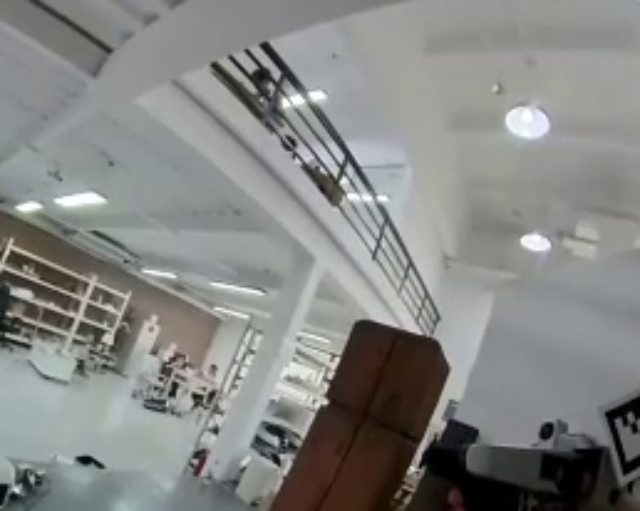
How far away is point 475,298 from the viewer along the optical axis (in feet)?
22.193

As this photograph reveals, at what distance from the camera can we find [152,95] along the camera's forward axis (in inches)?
87.33

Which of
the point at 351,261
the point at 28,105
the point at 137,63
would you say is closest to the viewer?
the point at 137,63

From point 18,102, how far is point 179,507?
12.052 feet

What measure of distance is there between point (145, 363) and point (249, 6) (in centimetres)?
482.6

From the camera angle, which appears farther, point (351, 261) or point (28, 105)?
point (351, 261)

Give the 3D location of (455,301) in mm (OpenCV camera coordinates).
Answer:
(2309, 707, 6850)

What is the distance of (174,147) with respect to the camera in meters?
2.556

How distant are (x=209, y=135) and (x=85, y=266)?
359.4 centimetres

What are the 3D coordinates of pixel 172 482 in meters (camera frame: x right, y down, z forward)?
(-1.006, 1.737, 2.379)

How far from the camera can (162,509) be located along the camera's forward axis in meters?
1.873

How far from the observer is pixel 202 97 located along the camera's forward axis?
247.3 cm

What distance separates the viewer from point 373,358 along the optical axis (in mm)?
638

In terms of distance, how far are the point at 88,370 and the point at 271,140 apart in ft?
14.031

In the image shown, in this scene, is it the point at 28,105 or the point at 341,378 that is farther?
the point at 28,105

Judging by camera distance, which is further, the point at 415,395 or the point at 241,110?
the point at 241,110

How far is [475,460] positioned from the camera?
0.312 m

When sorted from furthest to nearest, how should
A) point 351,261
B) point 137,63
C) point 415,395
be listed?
1. point 351,261
2. point 137,63
3. point 415,395

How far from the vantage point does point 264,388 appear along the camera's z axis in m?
3.385

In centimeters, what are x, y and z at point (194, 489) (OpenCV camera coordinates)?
(-84.7, 182.9, 246.7)

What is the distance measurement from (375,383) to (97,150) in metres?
3.603

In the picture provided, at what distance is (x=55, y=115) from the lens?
2756 millimetres

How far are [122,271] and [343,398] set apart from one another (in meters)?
5.486
